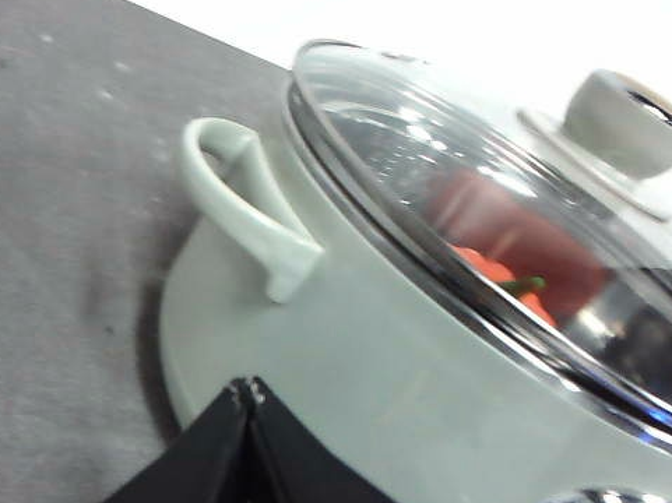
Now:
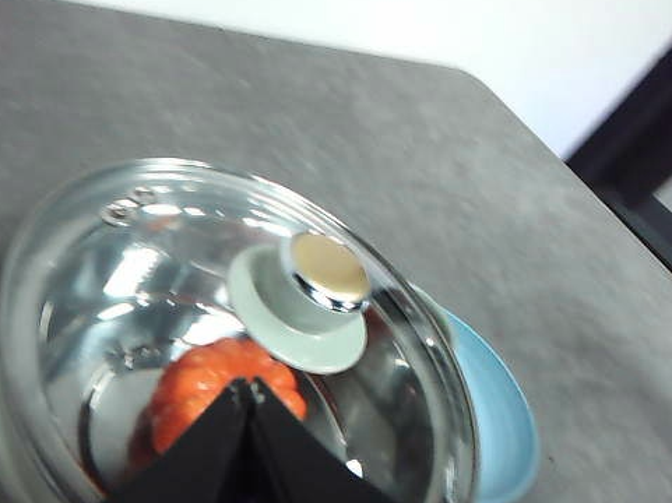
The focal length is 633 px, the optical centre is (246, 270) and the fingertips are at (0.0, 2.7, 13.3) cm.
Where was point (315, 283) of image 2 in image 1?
[655, 102]
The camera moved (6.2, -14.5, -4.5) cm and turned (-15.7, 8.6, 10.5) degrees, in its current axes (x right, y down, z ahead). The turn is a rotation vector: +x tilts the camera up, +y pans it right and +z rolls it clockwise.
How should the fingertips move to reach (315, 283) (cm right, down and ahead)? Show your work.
Same point in image 1: (655, 102)
Lens distortion: small
Corrected for the turn = (655, 102) rotated by (15.7, -8.6, -10.5) degrees = (520, -150)
Disparity in y = -150 - 283 = -433 px
Pixels from centre = -150 - 270 = -420 px
Depth = (focal length * move down - pixels from centre * move ahead) / disparity = (633 * (-14.5) - (-420) * (-4.5)) / (-433) = (-9178.5 - 1890) / (-433) = -11068.5 / (-433) = 25.6 cm
Right of the camera = (x - centre x) * depth / focal length = (315 - 246) * 25.6 / 633 = 2.8 cm
Down from the camera = (y - centre y) * depth / focal length = (283 - 270) * 25.6 / 633 = 0.5 cm
Offset = (right, down, depth) - fingertips = (2.8, 0.5, 25.6) - (0.0, 2.7, 13.3) = (2.8, -2.2, 12.3) cm
Would the fingertips close on that exact spot? no
